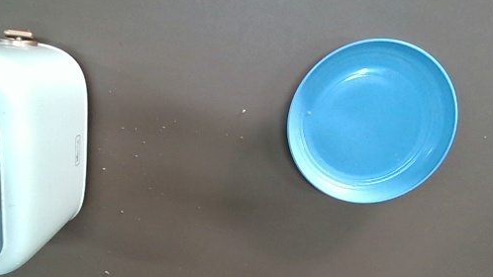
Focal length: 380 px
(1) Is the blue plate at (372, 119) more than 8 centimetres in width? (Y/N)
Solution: Y.
